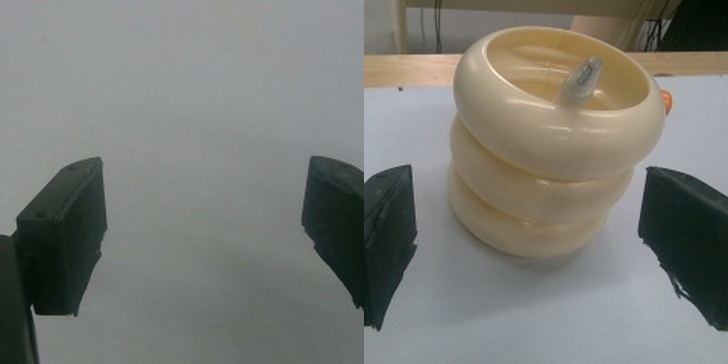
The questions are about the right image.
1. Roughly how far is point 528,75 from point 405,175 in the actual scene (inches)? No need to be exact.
Looks like 5 inches.
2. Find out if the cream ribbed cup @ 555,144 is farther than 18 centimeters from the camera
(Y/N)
N
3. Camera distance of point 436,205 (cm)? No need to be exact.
Point 436,205 sits about 20 centimeters away.
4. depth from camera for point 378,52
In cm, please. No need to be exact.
Approximately 144 centimeters.
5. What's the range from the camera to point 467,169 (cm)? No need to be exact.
It's about 16 centimeters away.
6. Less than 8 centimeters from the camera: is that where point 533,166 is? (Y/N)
N
